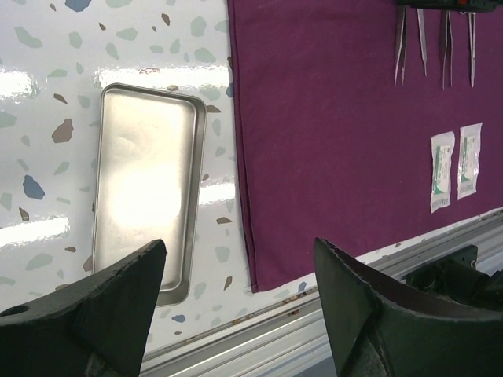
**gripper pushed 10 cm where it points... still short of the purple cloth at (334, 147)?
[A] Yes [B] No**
A

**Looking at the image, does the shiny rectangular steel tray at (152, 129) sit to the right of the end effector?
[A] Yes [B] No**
B

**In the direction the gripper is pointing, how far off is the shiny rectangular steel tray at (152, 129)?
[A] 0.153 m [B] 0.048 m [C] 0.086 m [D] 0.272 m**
A

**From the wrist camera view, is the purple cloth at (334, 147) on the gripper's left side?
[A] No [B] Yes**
A

